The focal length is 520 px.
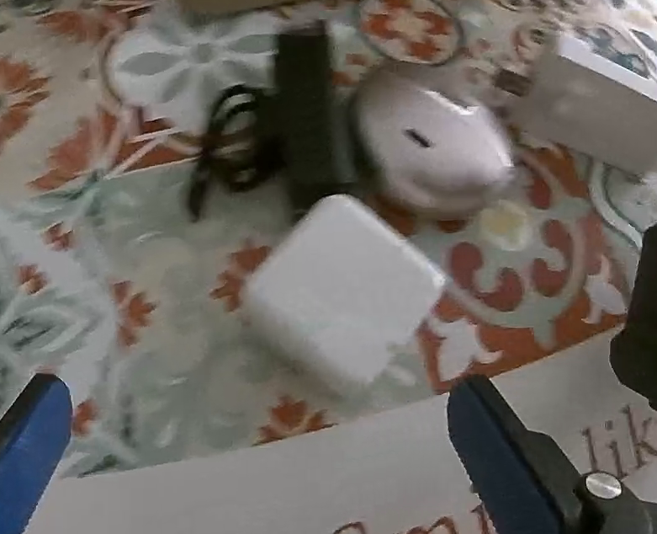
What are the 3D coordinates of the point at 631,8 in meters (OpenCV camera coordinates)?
(0.193, -0.152, 0.251)

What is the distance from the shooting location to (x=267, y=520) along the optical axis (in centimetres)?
14.4

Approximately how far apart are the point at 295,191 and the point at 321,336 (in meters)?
0.045

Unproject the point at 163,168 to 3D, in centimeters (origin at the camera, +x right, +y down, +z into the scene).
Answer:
(-5.9, -3.5, 17.7)

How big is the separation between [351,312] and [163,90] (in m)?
0.118

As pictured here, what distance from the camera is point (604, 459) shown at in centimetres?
16.2

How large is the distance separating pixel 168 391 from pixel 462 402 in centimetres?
9.0

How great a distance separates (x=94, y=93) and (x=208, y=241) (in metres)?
0.081

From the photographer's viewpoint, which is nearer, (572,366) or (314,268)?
(314,268)

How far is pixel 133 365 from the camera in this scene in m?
0.153

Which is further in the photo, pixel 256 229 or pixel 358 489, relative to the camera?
pixel 256 229

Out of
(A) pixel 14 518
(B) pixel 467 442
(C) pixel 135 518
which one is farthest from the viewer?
(C) pixel 135 518

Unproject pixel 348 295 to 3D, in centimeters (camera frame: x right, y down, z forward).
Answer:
(0.5, 0.8, 13.9)

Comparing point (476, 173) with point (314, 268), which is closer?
point (314, 268)

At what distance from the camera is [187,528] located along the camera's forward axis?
14.0 centimetres

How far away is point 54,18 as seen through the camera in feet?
0.641

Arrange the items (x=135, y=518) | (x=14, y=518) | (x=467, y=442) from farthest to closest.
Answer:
(x=135, y=518), (x=467, y=442), (x=14, y=518)

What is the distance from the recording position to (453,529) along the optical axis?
0.149 m

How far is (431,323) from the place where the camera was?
0.170 meters

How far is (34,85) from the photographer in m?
0.181

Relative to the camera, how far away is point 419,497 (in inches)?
5.97

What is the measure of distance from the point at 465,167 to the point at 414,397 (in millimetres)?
75

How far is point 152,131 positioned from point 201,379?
9.3 cm
